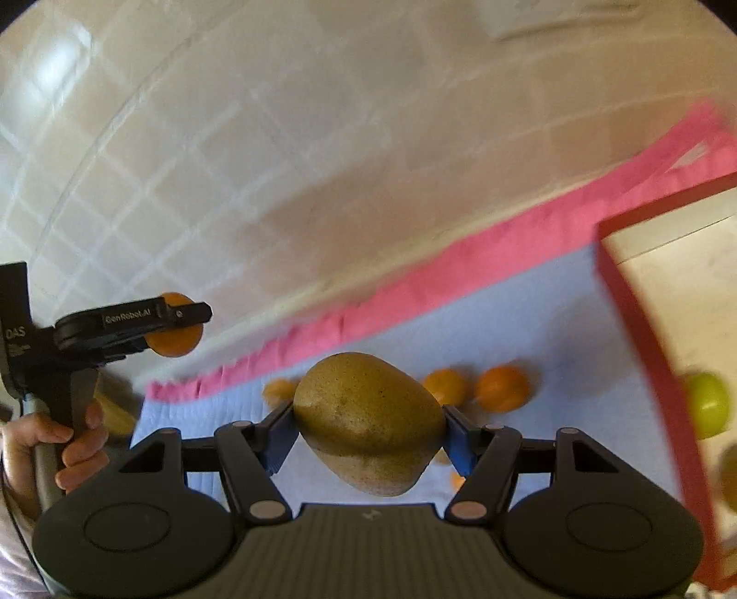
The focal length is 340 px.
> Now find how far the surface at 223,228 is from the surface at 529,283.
roughly 316 mm
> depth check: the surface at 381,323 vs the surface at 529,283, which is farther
Looks like the surface at 381,323.
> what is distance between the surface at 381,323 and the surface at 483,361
They're about 122 mm apart.
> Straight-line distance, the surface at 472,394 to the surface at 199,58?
Around 366 mm, point to point.
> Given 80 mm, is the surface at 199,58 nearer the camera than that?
no
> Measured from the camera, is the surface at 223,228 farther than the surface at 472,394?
yes
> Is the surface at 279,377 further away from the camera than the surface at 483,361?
yes
